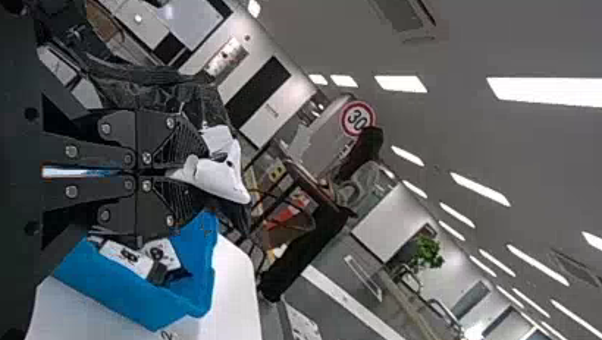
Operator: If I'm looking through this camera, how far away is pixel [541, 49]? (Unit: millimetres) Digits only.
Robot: 2243
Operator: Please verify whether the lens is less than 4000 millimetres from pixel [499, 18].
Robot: Yes.
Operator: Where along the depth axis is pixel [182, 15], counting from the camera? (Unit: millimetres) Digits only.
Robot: 6457
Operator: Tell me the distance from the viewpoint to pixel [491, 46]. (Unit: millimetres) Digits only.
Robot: 2571
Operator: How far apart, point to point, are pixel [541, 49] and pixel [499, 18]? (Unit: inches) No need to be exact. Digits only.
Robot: 14
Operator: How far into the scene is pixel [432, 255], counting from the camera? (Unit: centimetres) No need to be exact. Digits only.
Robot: 707
